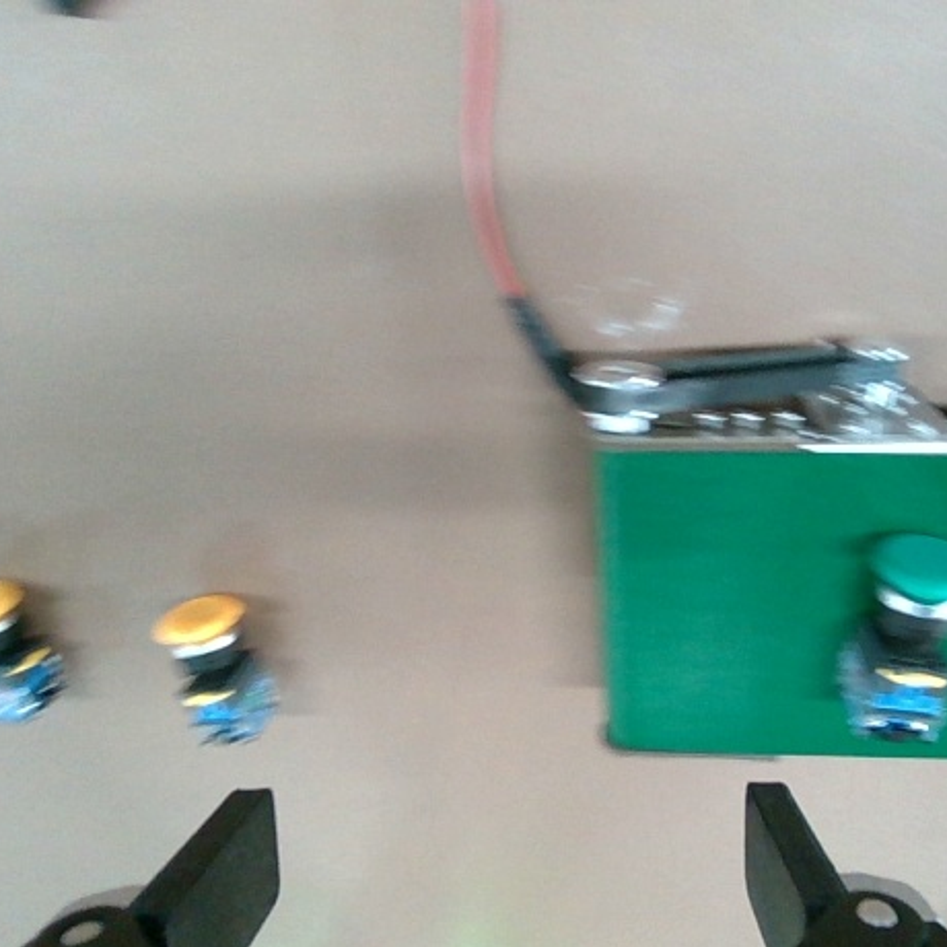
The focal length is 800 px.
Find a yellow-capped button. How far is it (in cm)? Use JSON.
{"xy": [200, 618], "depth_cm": 41.9}
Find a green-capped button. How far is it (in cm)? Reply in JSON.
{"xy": [923, 567], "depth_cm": 29.6}
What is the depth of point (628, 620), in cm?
33.7
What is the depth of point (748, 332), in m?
0.344
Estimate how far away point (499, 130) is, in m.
0.316
